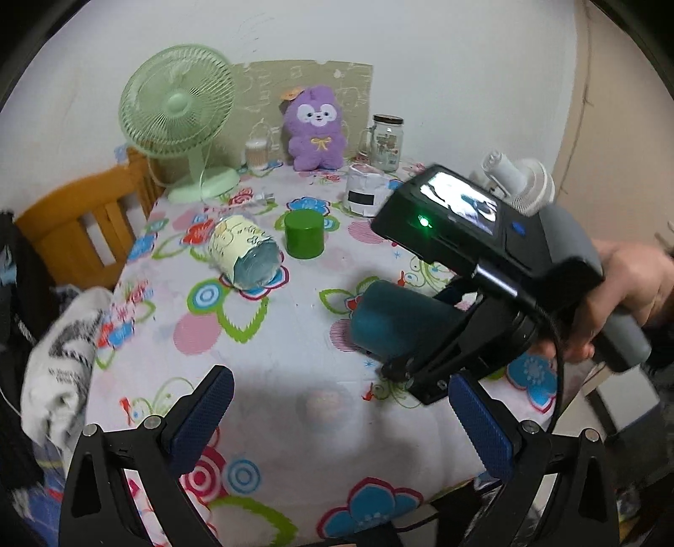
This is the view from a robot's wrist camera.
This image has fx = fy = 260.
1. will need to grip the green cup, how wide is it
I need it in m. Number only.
0.047
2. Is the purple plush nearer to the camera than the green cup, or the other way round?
green cup
